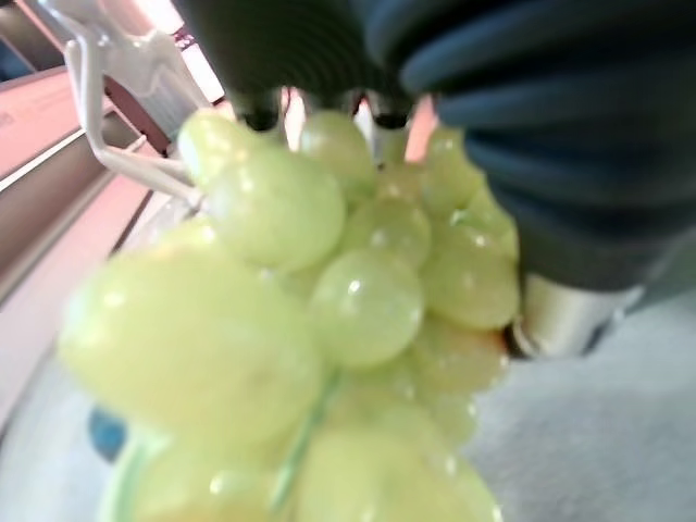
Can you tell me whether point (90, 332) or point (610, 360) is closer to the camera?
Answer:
point (90, 332)
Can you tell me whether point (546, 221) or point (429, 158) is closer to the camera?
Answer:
point (546, 221)
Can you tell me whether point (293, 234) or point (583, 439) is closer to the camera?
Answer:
point (293, 234)
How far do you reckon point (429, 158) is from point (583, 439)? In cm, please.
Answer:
9.9
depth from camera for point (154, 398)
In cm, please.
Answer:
6.6
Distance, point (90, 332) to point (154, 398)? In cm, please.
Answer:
1.7
